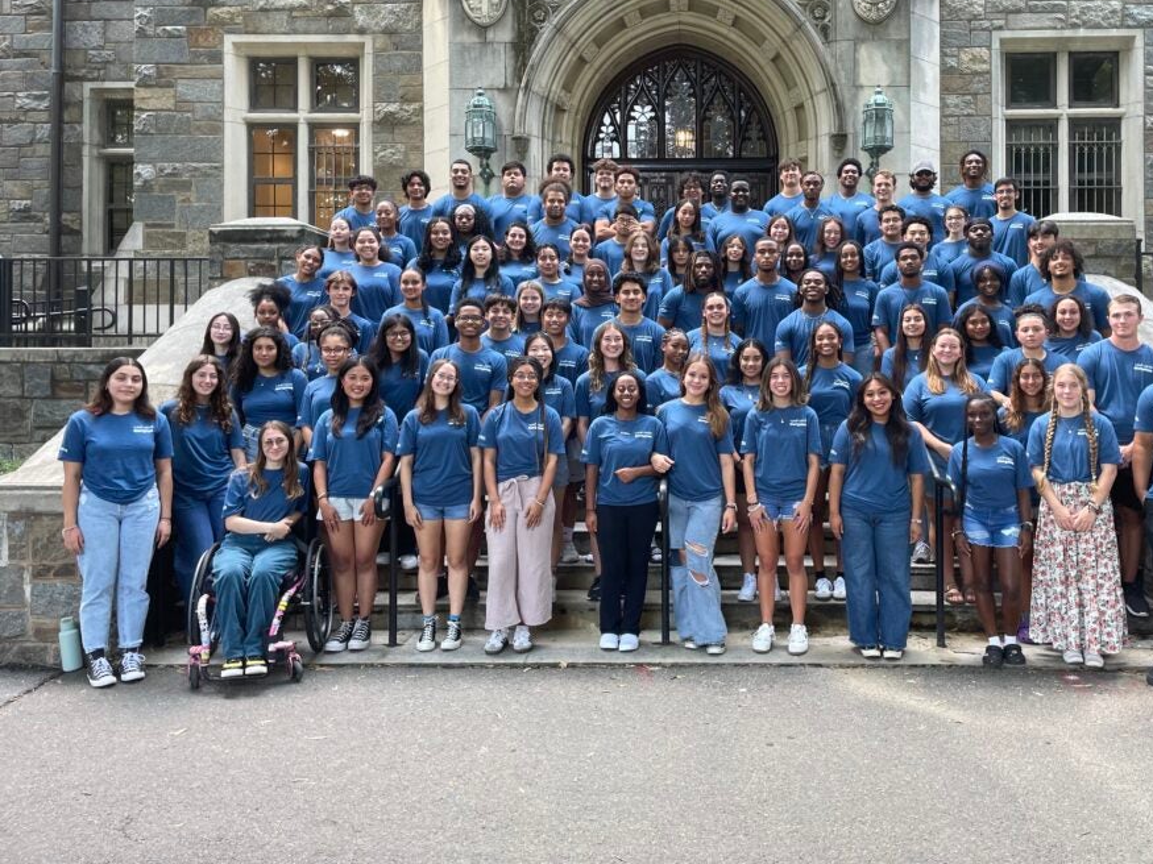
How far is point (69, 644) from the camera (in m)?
5.379
